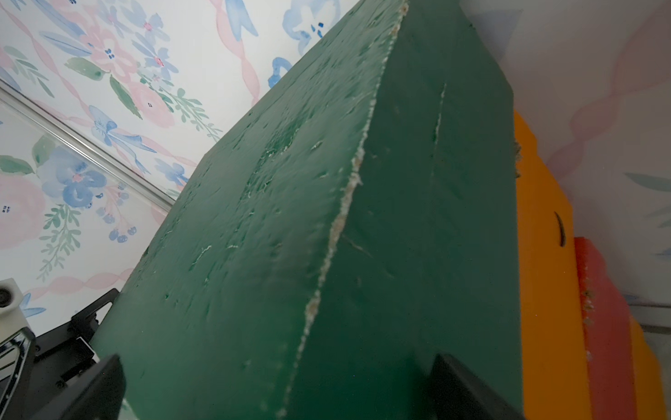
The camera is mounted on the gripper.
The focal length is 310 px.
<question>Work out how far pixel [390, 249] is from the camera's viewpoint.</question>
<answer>It's roughly 10.4 centimeters from the lens.</answer>
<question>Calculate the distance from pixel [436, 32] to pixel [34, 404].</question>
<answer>42.7 centimeters</answer>
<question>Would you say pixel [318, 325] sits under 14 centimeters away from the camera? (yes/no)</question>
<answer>Yes</answer>
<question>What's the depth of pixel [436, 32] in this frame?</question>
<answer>About 16.9 centimeters from the camera.</answer>
